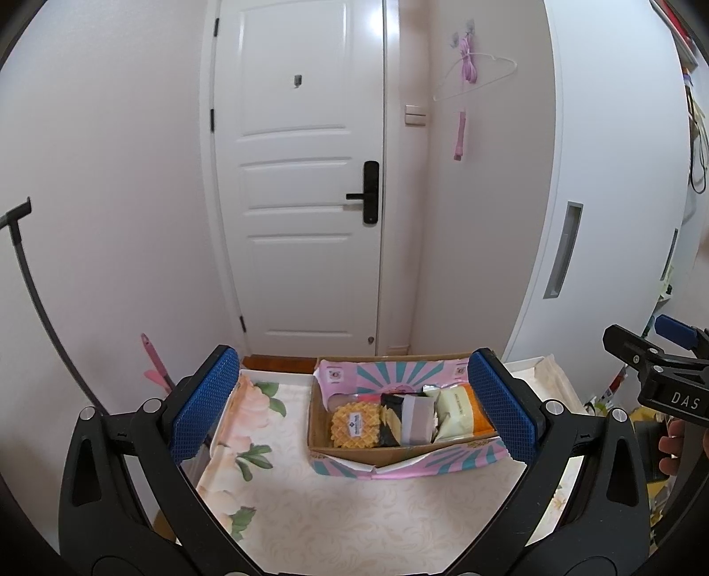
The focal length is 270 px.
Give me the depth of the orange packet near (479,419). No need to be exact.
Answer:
361mm
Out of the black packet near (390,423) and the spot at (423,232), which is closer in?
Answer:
the black packet near (390,423)
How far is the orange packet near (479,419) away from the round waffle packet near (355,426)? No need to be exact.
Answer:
200mm
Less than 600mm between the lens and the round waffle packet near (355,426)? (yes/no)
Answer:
yes
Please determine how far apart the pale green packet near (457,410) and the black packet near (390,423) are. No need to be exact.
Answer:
111mm
